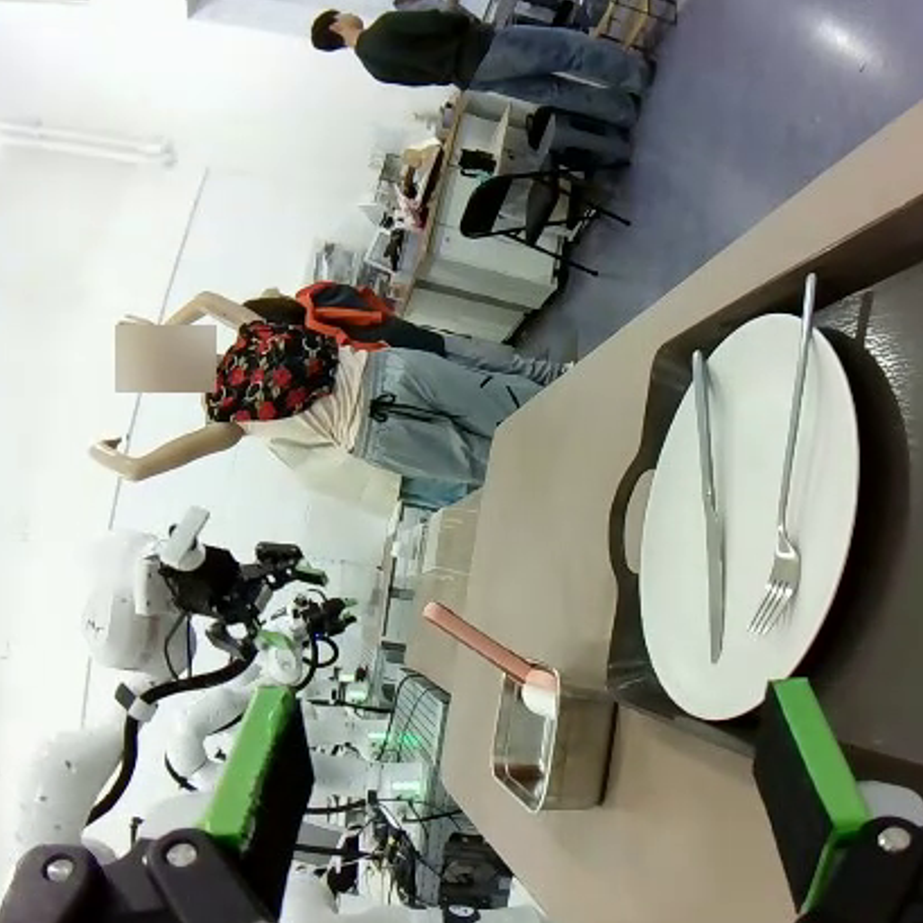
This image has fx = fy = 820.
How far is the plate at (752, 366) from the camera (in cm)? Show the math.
Actual span ≈ 25.2 cm
Edges: (716, 718), (783, 315)
Span in pixels = √((783 - 716)² + (718 - 315)²) = 409 px
Distance from the camera = focal length × actual span / span in pixels = 820 × 25.2 / 409 = 50.5 cm
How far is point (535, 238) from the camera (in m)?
3.684
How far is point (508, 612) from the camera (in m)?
1.058
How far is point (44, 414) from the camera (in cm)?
369.6
